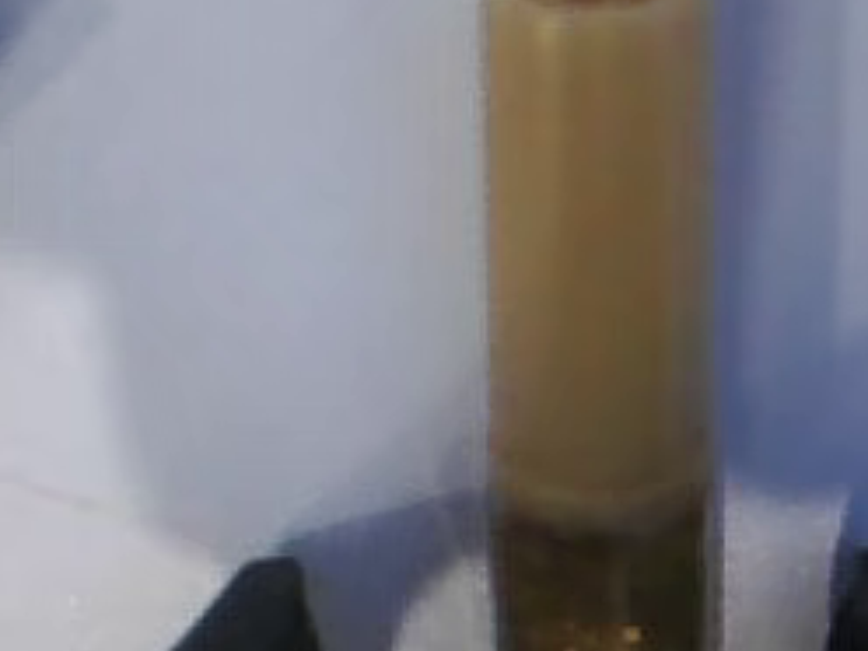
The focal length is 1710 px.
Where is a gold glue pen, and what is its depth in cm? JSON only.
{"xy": [600, 78], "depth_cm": 9.0}
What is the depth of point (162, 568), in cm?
11.9
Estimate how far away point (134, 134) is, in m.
0.103
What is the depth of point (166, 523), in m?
0.117
